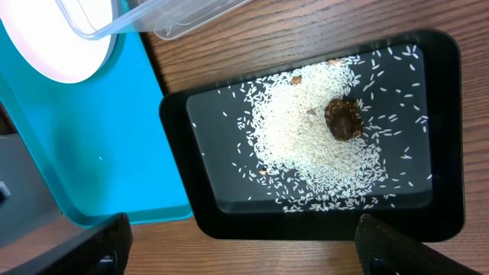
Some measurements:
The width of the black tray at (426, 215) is eight inches.
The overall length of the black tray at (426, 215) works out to eleven inches.
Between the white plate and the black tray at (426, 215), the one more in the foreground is the black tray.
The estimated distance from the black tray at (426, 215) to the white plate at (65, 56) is nineteen inches.
